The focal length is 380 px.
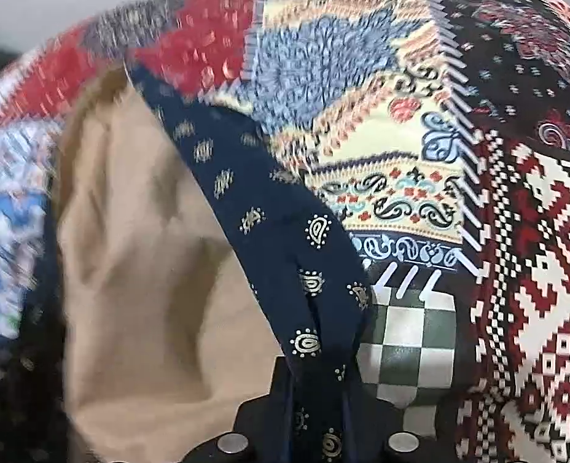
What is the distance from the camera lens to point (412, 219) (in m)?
0.153

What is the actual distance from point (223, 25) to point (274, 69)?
0.324 ft

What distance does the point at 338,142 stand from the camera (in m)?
0.180

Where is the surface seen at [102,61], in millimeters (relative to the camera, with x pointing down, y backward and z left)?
(-167, -307, 175)

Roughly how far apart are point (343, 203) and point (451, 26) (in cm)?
15.8

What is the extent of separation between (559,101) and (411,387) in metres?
0.224

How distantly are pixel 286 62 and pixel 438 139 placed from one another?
0.143 metres

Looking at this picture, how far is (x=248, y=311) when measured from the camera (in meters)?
0.153

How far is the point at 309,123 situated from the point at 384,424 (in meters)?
0.159

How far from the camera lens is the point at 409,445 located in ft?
0.224

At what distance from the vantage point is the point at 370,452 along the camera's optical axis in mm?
71

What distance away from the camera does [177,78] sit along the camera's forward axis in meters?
0.296

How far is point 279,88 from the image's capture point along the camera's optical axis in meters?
0.247

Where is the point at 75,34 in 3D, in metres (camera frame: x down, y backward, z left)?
(-0.226, -0.335, 0.235)

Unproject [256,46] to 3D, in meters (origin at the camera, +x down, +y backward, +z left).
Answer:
(-0.153, -0.285, 0.025)

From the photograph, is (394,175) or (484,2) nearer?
(394,175)

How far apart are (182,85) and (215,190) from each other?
178 millimetres

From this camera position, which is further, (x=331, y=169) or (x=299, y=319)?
(x=331, y=169)

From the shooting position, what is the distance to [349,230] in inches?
6.09

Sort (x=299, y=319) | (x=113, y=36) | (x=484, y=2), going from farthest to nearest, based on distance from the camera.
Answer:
(x=113, y=36), (x=484, y=2), (x=299, y=319)

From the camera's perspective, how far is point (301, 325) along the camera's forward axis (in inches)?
4.60

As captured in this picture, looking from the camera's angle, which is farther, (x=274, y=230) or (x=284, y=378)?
(x=274, y=230)

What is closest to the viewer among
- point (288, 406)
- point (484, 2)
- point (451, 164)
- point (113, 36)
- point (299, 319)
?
point (288, 406)
